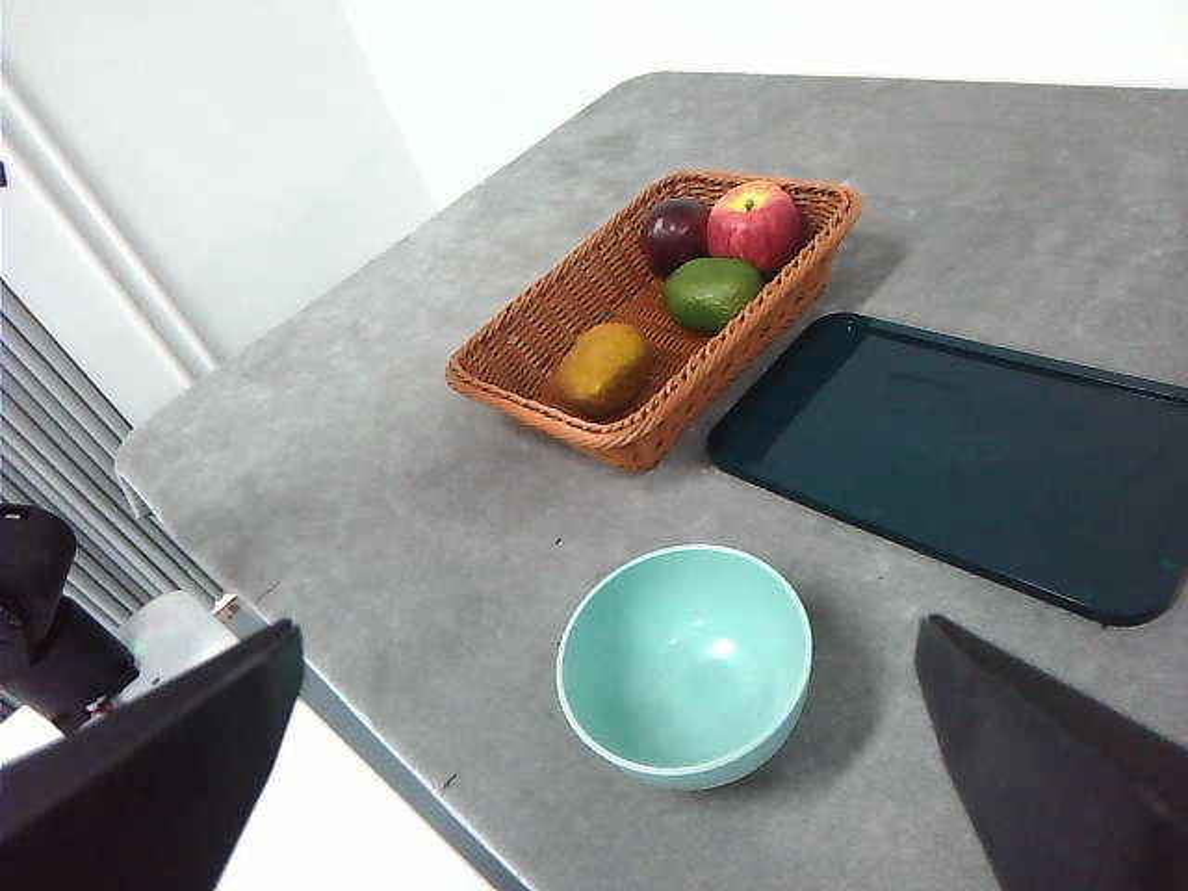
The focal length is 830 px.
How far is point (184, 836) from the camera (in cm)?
9.5
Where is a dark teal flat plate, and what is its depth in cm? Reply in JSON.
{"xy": [964, 457], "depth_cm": 48.4}
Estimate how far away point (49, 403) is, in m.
1.31
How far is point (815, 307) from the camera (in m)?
0.63
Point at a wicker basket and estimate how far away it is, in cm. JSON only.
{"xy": [539, 359], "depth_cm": 64.8}
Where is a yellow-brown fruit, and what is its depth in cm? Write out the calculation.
Location: (604, 370)
Edge pixels: (573, 349), (634, 397)
Size in the image = √((634 − 573)² + (397 − 349)²) = 78 px
Actual size ≈ 5.4 cm
Depth = focal length × actual size / size in the image = 830 × 5.4 / 78 = 57.5 cm
